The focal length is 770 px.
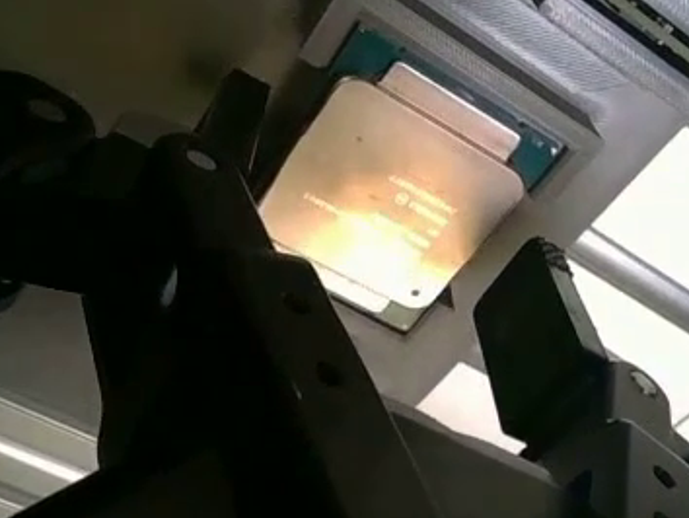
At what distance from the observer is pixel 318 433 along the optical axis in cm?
7.1

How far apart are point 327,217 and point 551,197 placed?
45 millimetres

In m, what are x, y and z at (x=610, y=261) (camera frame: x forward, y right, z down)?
(0.182, 0.063, 0.001)

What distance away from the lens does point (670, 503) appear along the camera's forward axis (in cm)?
9.0

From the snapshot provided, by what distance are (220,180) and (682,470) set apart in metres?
0.073

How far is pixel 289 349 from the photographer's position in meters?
0.080

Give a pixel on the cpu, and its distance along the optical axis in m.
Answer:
[398,207], 0.147 m

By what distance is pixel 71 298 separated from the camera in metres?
0.179

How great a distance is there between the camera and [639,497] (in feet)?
0.287

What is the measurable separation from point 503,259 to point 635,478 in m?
0.082

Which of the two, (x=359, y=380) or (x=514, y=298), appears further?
(x=514, y=298)

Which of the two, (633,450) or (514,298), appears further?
(514,298)

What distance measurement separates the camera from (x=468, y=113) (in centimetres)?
13.9

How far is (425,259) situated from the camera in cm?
15.4

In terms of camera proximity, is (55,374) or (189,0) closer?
(189,0)

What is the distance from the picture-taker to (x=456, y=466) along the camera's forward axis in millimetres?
87

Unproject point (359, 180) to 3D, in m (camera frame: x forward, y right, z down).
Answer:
(0.144, 0.003, -0.015)

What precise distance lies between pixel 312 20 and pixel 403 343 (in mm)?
78
